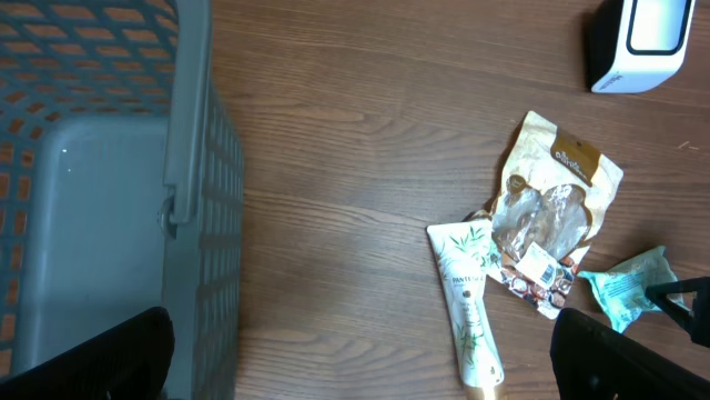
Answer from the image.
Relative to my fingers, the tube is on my right.
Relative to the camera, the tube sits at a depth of 43.3 cm.
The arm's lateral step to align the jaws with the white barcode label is 21.9 cm to the right.
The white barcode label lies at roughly 43.5 cm from the camera.
